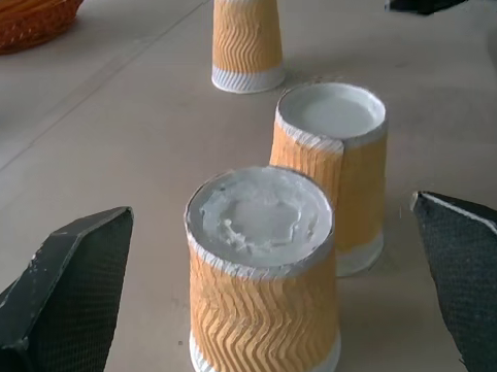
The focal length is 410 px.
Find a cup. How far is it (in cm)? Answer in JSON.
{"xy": [262, 288], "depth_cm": 13.8}
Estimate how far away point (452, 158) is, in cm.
29.2
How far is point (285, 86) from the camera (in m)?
0.39
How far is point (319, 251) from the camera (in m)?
0.14
